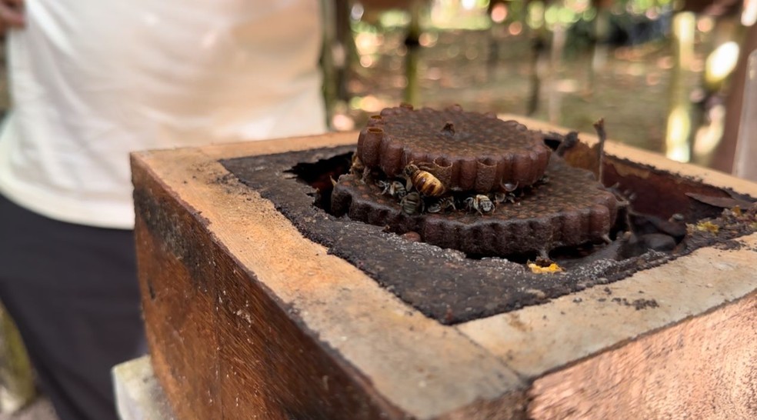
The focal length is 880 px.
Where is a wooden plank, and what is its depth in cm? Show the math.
Location: (328, 293)
Endpoints: (140, 155), (506, 407)
Size in pixels = √((506 - 140)² + (407 - 155)²) = 444 px
Actual size ≈ 10.6 cm
Depth = focal length · actual size / size in pixels = 880 · 10.6 / 444 = 21.0 cm
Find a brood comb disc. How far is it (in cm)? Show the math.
Location: (498, 228)
Endpoints: (331, 209), (615, 216)
Size in pixels = √((615 - 331)² + (216 - 209)²) = 284 px
Actual size ≈ 8.5 cm
Depth = focal length · actual size / size in pixels = 880 · 8.5 / 284 = 26.3 cm
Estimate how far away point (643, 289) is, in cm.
22.0
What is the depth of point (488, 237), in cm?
25.6
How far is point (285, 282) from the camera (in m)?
0.219
